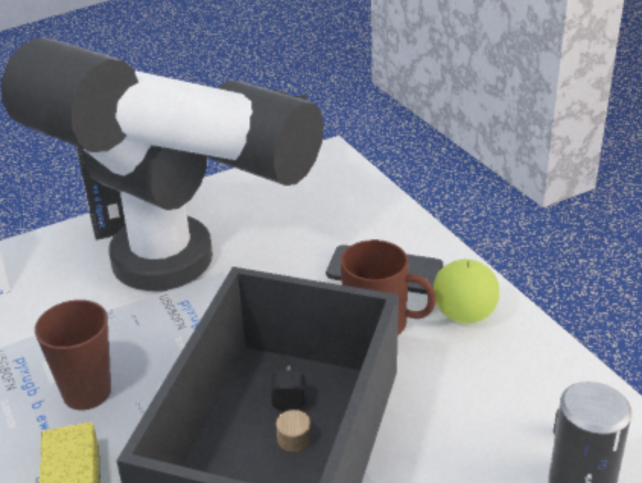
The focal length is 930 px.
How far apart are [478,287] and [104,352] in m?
0.452

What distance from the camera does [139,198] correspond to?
47.29 inches

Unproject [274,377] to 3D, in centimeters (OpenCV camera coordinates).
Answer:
(-5.3, 15.3, 107.0)

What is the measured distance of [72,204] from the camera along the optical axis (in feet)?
8.334

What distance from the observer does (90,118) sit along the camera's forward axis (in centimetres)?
101.7

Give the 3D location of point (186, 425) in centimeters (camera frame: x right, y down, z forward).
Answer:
(-14.5, 19.7, 100.8)

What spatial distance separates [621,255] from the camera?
2.297 metres

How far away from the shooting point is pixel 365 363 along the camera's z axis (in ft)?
3.183

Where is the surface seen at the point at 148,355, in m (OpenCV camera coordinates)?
(-0.215, 0.142, 1.160)

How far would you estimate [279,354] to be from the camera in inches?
45.38

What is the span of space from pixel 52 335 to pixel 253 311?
23.6 cm

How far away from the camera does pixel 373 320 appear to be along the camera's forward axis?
1.074m

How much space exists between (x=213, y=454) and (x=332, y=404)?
0.148 meters

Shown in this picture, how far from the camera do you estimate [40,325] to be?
1054 millimetres

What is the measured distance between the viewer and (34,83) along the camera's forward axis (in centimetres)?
101.6
